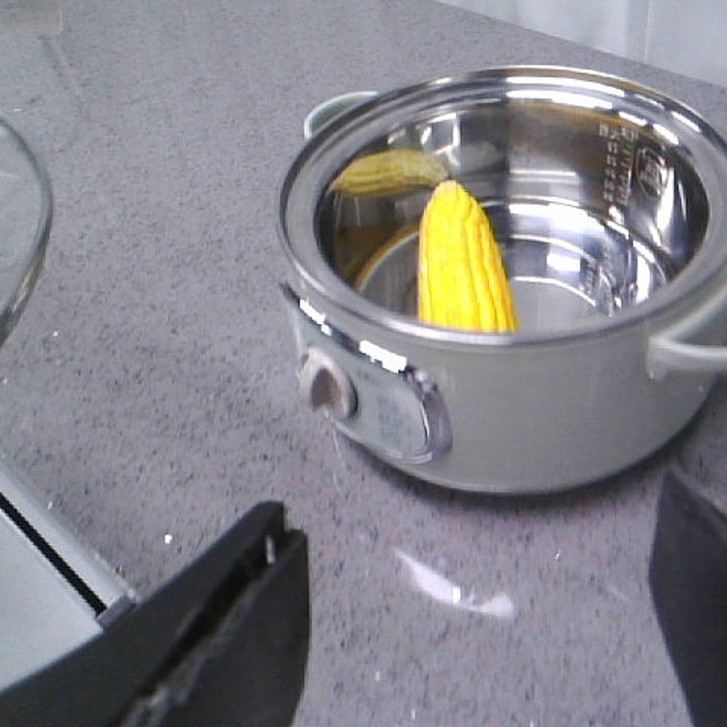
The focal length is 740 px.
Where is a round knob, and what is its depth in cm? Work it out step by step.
Pixel: (324, 382)
Opposite edges: (302, 362), (352, 413)
Size in pixels = √((352 - 302)² + (413 - 362)²) = 71 px
Real size ≈ 3.4 cm
Depth = focal length × real size / size in pixels = 740 × 3.4 / 71 = 35.4 cm
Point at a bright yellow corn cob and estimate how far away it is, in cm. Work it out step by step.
Pixel: (462, 287)
Opposite edges: (420, 255), (500, 255)
Size in pixels = 500 - 420 = 80 px
Real size ≈ 4.5 cm
Depth = focal length × real size / size in pixels = 740 × 4.5 / 80 = 41.6 cm
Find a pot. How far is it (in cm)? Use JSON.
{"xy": [611, 193], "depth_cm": 45.9}
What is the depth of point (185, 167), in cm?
65.4
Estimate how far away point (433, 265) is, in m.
0.409
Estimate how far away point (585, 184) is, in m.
0.468
